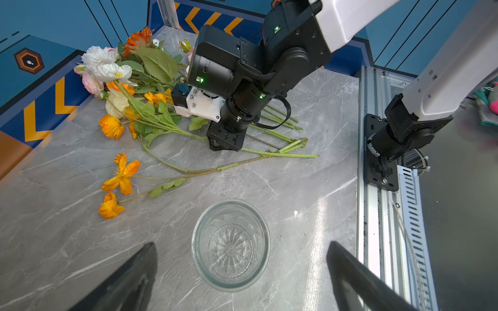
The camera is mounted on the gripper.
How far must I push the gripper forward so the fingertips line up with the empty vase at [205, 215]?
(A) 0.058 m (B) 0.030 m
A
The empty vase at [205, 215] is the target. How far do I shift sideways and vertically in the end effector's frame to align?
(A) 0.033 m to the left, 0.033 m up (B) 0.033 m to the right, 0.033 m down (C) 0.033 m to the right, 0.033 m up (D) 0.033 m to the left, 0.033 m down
D
